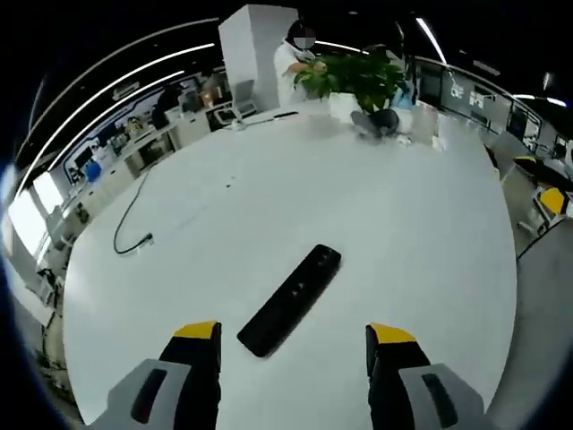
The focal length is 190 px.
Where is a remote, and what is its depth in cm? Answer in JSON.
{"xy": [290, 299], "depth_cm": 19.5}
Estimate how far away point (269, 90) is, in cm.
219.5
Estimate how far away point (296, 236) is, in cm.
26.8
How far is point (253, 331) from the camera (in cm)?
17.3
